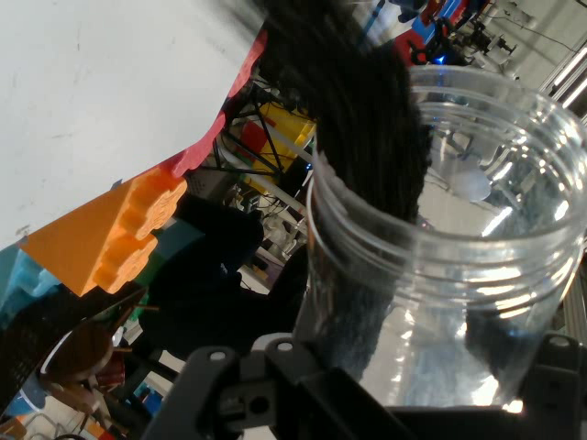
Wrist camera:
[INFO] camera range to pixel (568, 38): 461.6 cm
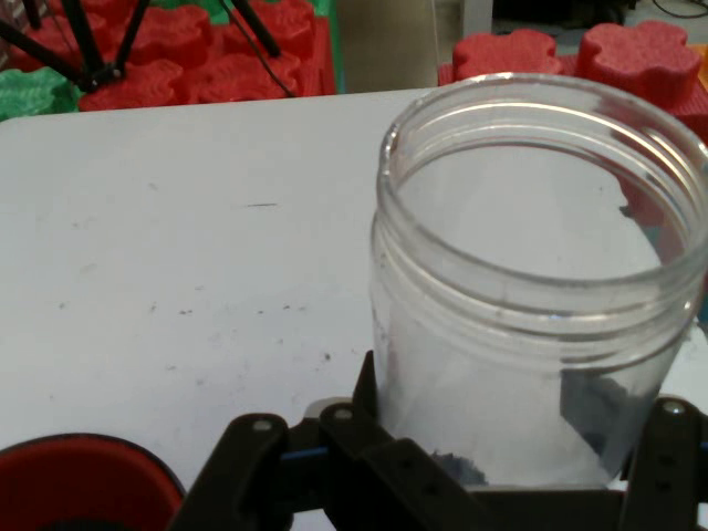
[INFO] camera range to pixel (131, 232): 53.8 cm
